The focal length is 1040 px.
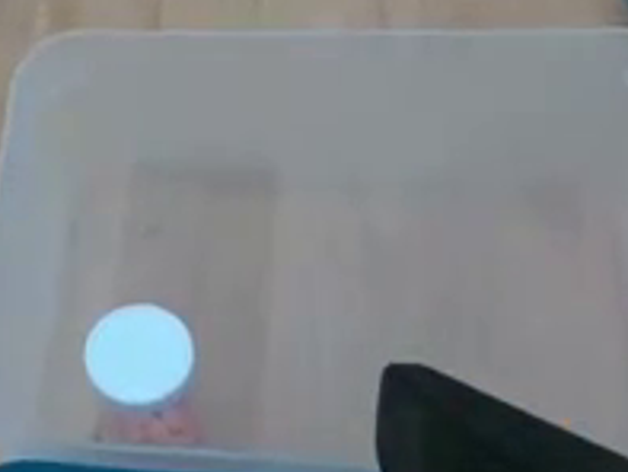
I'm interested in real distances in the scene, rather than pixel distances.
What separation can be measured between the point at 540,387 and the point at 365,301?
54mm

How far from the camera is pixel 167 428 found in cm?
30.1

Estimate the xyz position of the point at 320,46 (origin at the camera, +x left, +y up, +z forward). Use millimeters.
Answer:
(0, 53, 298)

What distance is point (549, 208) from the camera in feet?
1.14

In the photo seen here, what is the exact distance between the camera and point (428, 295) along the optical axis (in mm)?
329

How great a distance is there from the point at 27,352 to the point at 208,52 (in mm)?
103

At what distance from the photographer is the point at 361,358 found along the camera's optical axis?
0.32m

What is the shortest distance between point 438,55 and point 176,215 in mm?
95

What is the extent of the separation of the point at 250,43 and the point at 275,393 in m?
0.10

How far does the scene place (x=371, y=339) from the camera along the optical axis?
0.32 m

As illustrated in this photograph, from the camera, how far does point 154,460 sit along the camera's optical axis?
0.762 ft

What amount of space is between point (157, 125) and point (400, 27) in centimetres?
10.2

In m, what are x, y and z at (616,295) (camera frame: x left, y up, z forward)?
(-0.085, -0.017, 0.333)

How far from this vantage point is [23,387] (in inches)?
11.65

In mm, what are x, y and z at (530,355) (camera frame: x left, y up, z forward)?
(-59, -34, 321)

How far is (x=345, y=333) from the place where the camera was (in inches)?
12.63

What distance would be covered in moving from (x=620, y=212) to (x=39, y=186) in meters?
0.18

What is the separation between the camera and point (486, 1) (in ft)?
1.28
